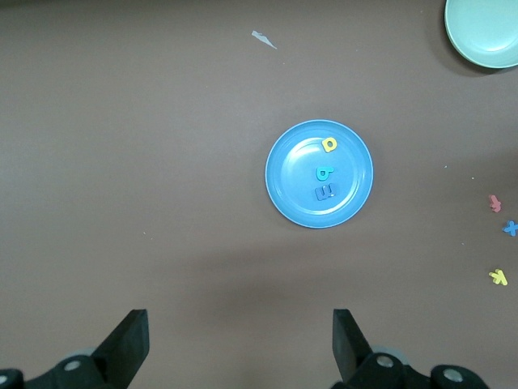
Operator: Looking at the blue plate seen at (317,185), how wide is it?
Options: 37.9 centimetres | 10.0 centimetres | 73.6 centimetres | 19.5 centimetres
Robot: 19.5 centimetres
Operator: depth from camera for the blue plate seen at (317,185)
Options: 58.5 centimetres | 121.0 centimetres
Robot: 58.5 centimetres
